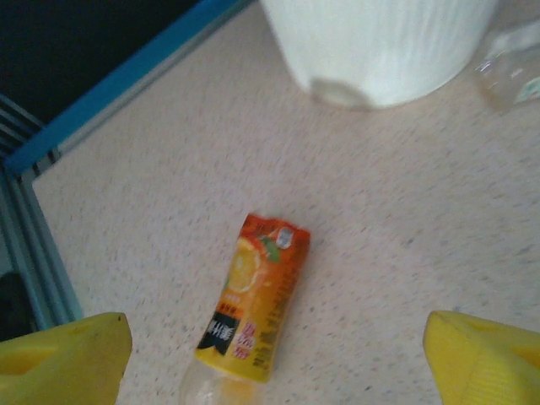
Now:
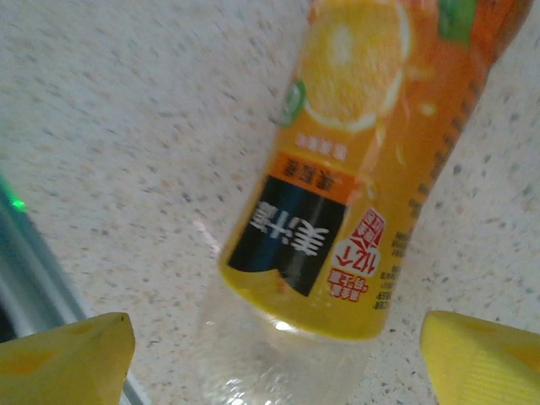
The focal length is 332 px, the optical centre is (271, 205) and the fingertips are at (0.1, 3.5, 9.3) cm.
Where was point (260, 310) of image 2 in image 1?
[207, 365]
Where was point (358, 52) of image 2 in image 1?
[243, 265]
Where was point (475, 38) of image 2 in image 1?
[282, 260]
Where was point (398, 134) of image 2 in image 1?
[257, 293]
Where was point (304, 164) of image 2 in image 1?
[226, 305]
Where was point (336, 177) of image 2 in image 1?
[235, 309]
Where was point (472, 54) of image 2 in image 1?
[282, 265]
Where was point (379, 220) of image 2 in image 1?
[252, 325]
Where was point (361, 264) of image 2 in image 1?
[245, 343]
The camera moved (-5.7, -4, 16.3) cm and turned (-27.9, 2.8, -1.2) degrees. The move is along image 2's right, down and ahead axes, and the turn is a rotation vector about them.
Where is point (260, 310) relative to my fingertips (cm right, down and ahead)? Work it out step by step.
Same point in image 1: (207, 365)
Lens distortion: small
With the camera's turn undone = (207, 365) rotated by (27.9, -2.8, 1.2) degrees = (195, 192)
Shift in y = 192 - 310 = -118 px
Pixels from centre = 192 - 205 = -13 px
Depth = (focal length × move down - pixels from centre × move ahead) / shift = (332 × (-4) - (-13) × 16.3) / (-118) = (-1328 - (-211.9)) / (-118) = -1116.1 / (-118) = 9.5 cm
Right of the camera = (x - centre x) × depth / focal length = (260 - 271) × 9.5 / 332 = -0.3 cm
Down from the camera = (y - centre y) × depth / focal length = (310 - 205) × 9.5 / 332 = 3.0 cm
From the fingertips = (right, down, depth) - fingertips = (-0.3, 3.0, 9.5) - (0.1, 3.5, 9.3) = (-0.4, -0.5, 0.2) cm
If I closed now, would that point be between the fingertips? yes
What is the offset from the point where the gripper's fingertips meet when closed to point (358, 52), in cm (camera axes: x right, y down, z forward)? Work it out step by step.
Same point in image 1: (243, 265)
Lens distortion: small
With the camera's turn undone = (243, 265) rotated by (27.9, -2.8, 1.2) degrees = (226, 98)
Shift in x = 226 - 358 = -132 px
Pixels from centre = 226 - 271 = -45 px
Depth = (focal length × move right - pixels from centre × move ahead) / shift = (332 × (-5.7) - (-45) × 16.3) / (-132) = (-1892.4 - (-733.5)) / (-132) = -1158.9 / (-132) = 8.8 cm
Right of the camera = (x - centre x) × depth / focal length = (358 - 271) × 8.8 / 332 = 2.3 cm
Down from the camera = (y - centre y) × depth / focal length = (52 - 205) × 8.8 / 332 = -4.1 cm
From the fingertips = (right, down, depth) - fingertips = (2.3, -4.1, 8.8) - (0.1, 3.5, 9.3) = (2.2, -7.6, -0.5) cm
If I closed now, would that point be between the fingertips? no
